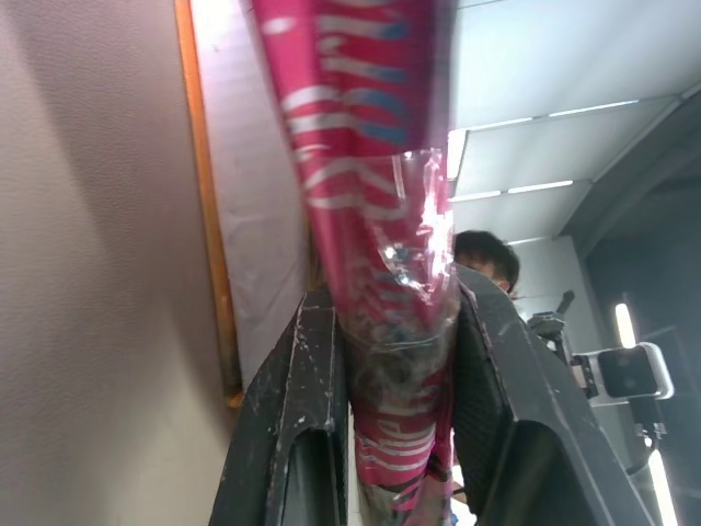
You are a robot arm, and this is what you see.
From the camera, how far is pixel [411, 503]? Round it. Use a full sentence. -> Judging by eye, pixel [411, 503] is 4 inches from the camera.
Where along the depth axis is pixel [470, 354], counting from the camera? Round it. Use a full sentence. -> The z-distance from the camera to pixel [470, 354] is 3 inches.
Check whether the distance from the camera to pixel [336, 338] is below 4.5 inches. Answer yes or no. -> Yes.
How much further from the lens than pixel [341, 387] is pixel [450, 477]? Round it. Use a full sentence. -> In this image, pixel [450, 477] is behind pixel [341, 387] by roughly 1 inch.
